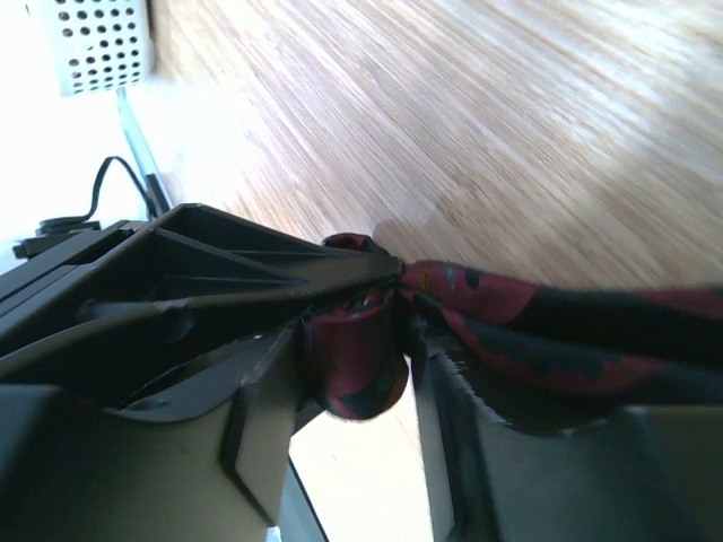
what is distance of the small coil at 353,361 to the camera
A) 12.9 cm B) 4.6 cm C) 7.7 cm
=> A)
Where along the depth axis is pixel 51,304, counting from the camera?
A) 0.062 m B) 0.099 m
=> B)
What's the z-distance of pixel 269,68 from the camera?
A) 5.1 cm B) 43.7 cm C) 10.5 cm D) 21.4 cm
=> D)
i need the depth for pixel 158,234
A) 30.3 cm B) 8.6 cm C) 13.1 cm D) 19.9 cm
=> C)
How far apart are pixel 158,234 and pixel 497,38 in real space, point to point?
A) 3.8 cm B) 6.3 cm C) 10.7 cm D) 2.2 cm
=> C)
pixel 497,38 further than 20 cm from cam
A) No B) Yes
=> A)
